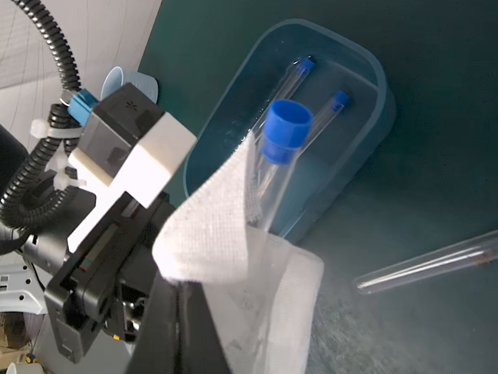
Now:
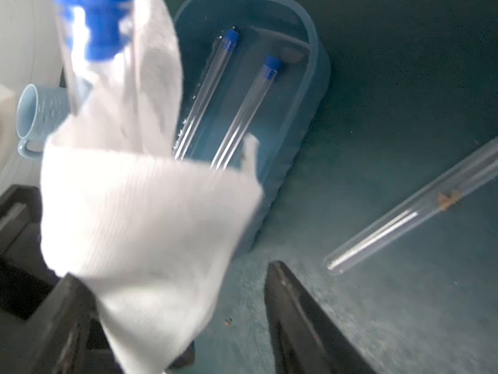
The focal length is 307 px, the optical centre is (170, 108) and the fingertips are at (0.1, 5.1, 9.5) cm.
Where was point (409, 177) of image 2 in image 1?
[450, 229]
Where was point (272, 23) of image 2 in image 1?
[347, 61]
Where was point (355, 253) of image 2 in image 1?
[385, 280]
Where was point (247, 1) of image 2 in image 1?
[326, 38]
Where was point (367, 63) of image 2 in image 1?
[432, 116]
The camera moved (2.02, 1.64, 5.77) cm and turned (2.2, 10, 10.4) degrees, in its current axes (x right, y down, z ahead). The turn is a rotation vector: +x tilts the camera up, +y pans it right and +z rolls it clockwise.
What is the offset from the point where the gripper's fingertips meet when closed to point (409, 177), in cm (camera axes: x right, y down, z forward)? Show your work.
Same point in image 1: (450, 229)
Lens distortion: small
With the camera's turn undone = (450, 229) rotated by (-2.2, -10, -10.4) degrees = (382, 184)
Shift in x = 382 − 409 = -27 px
Pixels from centre = 382 − 170 = 212 px
Depth = (focal length × move right − pixels from centre × move ahead) ÷ shift = (307 × 2.02 − 212 × 5.77) ÷ (-27) = (620.14 − 1223.24) ÷ (-27) = -603.1 ÷ (-27) = 22.3 cm
Right of the camera ≈ 17.4 cm
Down from the camera ≈ 4.7 cm
From the fingertips = (right, down, depth) − fingertips = (17.4, 4.7, 22.3) − (0.1, 5.1, 9.5) = (17.3, -0.4, 12.8) cm
Would closing now pinch that exact spot? no
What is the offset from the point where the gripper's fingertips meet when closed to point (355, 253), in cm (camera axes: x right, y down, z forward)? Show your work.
Same point in image 1: (385, 280)
Lens distortion: small, but non-square pixels can throw off triangulation
Depth by eye ≈ 23.4 cm
Right of the camera ≈ 14.1 cm
Down from the camera ≈ 10.3 cm
From the fingertips = (right, down, depth) − fingertips = (14.1, 10.3, 23.4) − (0.1, 5.1, 9.5) = (14.0, 5.2, 13.9) cm
Would closing now pinch that exact spot? no
